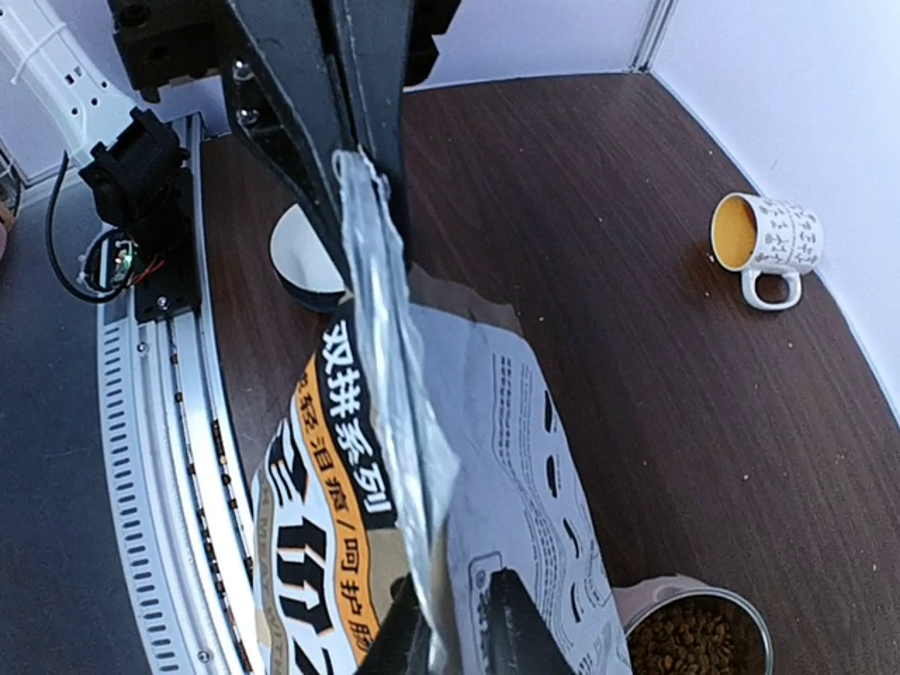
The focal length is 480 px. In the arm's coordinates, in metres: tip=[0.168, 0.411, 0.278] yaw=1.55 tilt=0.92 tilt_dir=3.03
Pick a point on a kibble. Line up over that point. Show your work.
Kibble: at (695, 636)
Spot straight below the gripper: (423, 578)
Offset right in the image ~ 0.192 m
Offset up in the image ~ -0.061 m
Image right, in the arm's axes = (cos(yaw), sin(yaw)) = (cos(1.55), sin(1.55)) = (0.021, 1.000)
Image up, in the arm's axes = (-sin(yaw), cos(yaw)) = (-1.000, 0.021)
Move = offset right * image right + offset up * image up = 0.192 * (0.021, 1.000) + (-0.061) * (-1.000, 0.021) = (0.065, 0.191) m
Target = tip + move = (0.168, 0.411) + (0.065, 0.191) = (0.233, 0.602) m
Distance to move = sqrt(0.065**2 + 0.191**2) = 0.202 m
Lined up before the move (within 0.02 m)? 0.202 >= 0.02, so no
